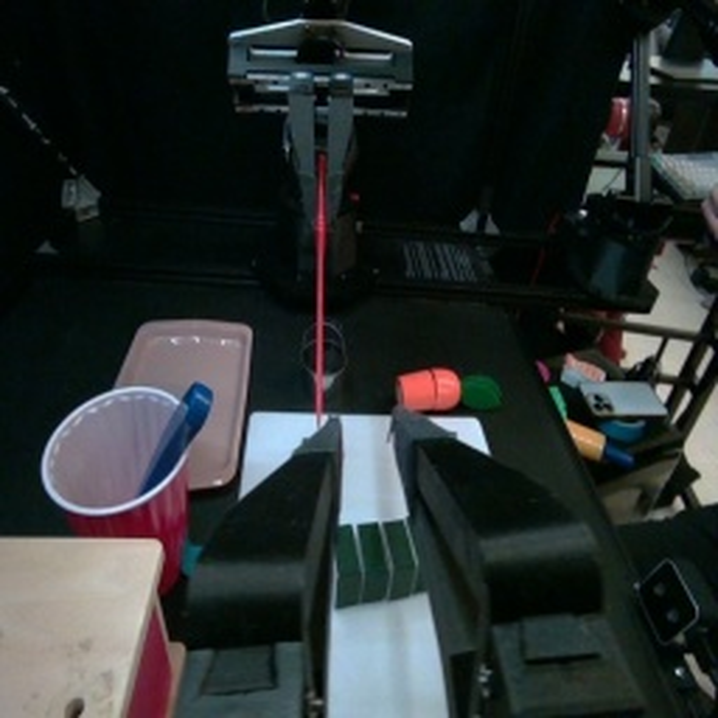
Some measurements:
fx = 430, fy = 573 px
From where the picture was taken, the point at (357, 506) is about 44.9 cm away.
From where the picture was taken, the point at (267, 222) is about 82.3 cm away.
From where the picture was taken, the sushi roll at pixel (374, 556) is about 36.4 cm away.
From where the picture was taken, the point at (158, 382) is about 54.0 cm away.
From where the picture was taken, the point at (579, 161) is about 80.1 cm away.
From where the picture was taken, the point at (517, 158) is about 82.3 cm away.
